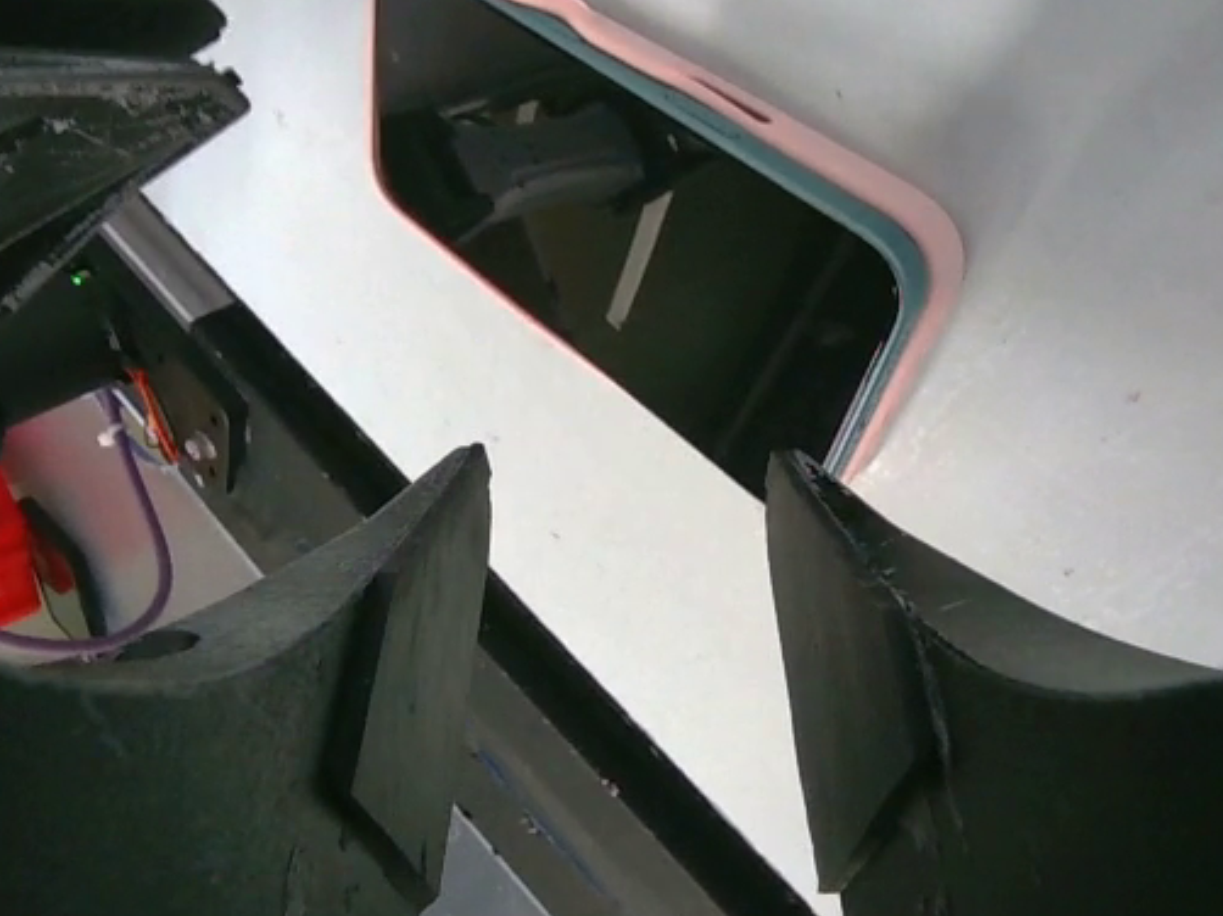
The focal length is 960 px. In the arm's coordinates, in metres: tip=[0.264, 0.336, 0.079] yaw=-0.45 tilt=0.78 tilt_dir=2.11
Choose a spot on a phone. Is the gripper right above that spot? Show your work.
Phone: pixel (754, 276)
Going straight down, the gripper lands at: (803, 343)
Gap right in the image ≈ -0.012 m
Gap up in the image ≈ 0.012 m
Image right, in the arm's axes = (cos(yaw), sin(yaw)) = (cos(-0.45), sin(-0.45)) = (0.900, -0.435)
Image up, in the arm's axes = (-sin(yaw), cos(yaw)) = (0.435, 0.900)
Move = gap right × image right + gap up × image up = -0.012 × (0.900, -0.435) + 0.012 × (0.435, 0.900) = (-0.006, 0.016) m
New position = tip + move = (0.264, 0.336) + (-0.006, 0.016) = (0.258, 0.352) m
Distance to move = √((-0.006)² + 0.016²) = 0.017 m
Lined up (within 0.02 m)? 0.017 < 0.02, so yes
